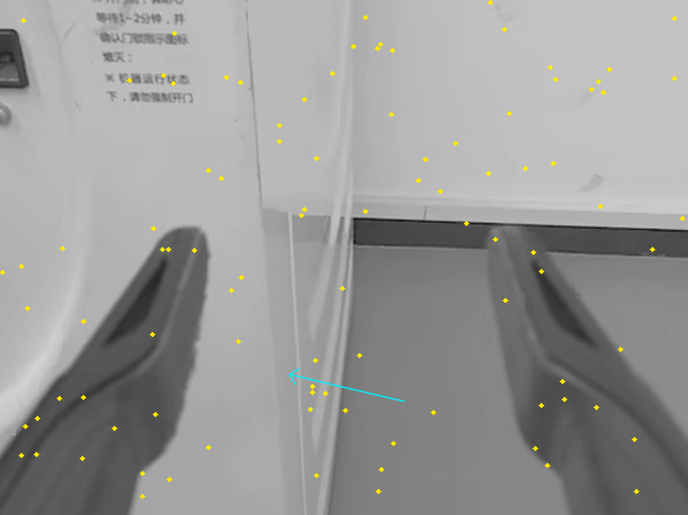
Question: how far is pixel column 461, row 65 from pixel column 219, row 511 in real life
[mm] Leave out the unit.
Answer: 614

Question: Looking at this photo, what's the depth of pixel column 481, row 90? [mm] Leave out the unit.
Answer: 850

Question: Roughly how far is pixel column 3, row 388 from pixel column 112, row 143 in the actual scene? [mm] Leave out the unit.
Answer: 171

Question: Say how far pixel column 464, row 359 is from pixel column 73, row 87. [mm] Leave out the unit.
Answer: 642

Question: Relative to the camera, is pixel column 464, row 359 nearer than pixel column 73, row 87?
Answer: no

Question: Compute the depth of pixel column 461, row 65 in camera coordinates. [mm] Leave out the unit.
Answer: 835

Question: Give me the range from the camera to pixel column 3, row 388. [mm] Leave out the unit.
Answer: 357

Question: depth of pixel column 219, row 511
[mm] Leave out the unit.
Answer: 378

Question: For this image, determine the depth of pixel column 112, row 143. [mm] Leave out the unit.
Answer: 253

